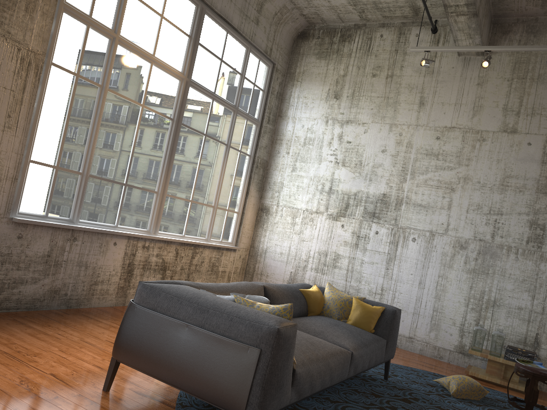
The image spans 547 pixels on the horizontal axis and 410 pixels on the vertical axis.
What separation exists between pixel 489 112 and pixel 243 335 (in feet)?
19.5

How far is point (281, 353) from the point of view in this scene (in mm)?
2865

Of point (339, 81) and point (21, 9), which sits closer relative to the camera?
point (21, 9)

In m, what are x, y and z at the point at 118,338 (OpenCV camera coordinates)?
(-1.11, 0.84, 3.38)

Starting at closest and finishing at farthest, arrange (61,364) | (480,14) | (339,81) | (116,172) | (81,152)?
(61,364) → (81,152) → (116,172) → (480,14) → (339,81)

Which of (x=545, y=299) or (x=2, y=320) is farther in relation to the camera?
(x=545, y=299)

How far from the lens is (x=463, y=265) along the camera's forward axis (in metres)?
7.04

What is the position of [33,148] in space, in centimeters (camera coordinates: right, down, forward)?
(-248, -75, 489)

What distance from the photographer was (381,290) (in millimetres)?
7575

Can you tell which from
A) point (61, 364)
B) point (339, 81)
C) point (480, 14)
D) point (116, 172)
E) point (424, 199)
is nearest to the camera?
point (61, 364)

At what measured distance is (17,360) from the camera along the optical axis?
11.9 feet

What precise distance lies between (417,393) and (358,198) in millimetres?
3652

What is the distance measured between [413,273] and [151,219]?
404 cm

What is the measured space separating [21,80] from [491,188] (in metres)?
6.21

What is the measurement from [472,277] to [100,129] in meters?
5.50

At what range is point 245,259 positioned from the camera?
877 centimetres

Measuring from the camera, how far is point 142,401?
3352 millimetres

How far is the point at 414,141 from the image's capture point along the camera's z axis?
25.0ft

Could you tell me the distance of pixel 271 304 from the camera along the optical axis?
4558 millimetres

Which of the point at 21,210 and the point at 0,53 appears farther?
the point at 21,210

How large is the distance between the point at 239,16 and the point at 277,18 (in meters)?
1.11

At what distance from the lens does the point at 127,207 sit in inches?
242

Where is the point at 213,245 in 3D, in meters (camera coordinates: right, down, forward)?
(-0.97, 0.41, 7.66)
